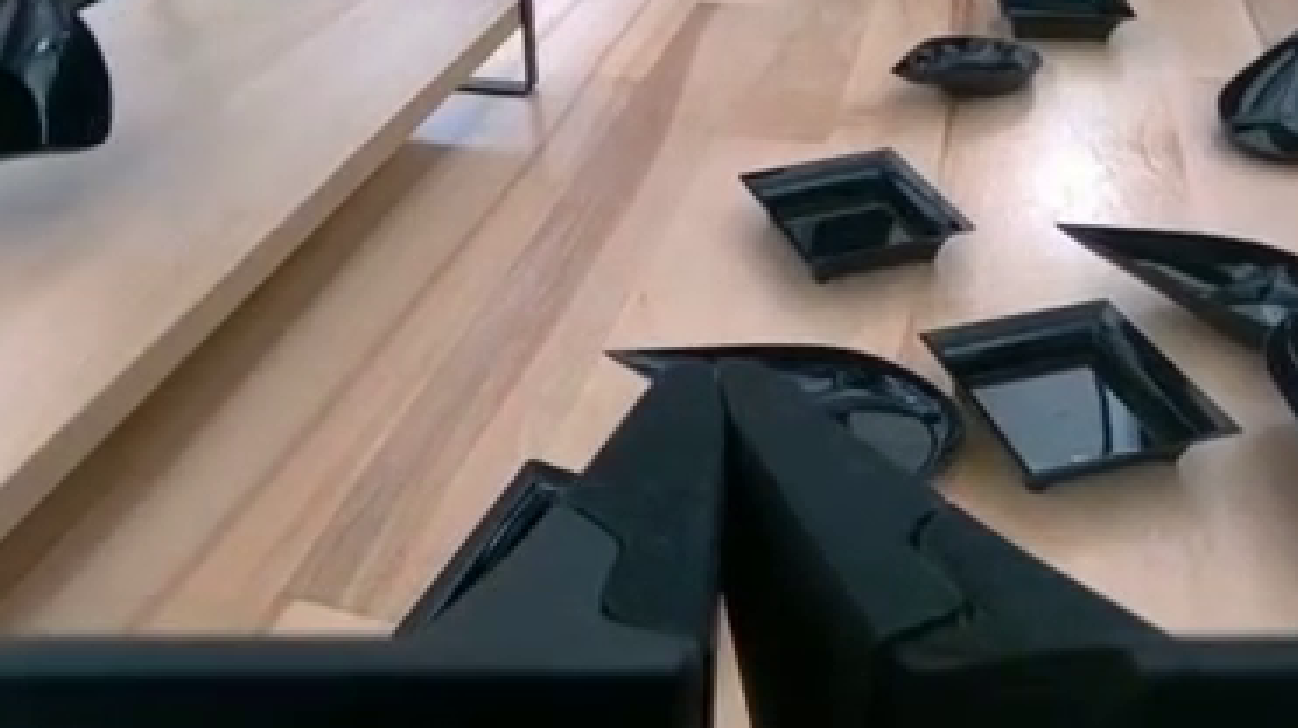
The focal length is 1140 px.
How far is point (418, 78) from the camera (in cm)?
43.7
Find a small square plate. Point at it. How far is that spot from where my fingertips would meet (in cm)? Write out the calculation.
Where the fingertips would meet: pixel (723, 422), depth ~ 11.0 cm
Small square plate: pixel (1065, 5), depth ~ 56.5 cm
Forward = object depth - fingertip depth = 56.5 - 11.0 = 45.5 cm
Right of the fingertips ~ 21.3 cm
Down from the fingertips ~ -12.9 cm
Straight-line distance = sqrt(forward**2 + right**2 + down**2) = sqrt(45.5**2 + 21.3**2 + (-12.9)**2) = 51.9 cm
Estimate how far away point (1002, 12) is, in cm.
57.5
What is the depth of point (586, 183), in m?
0.45
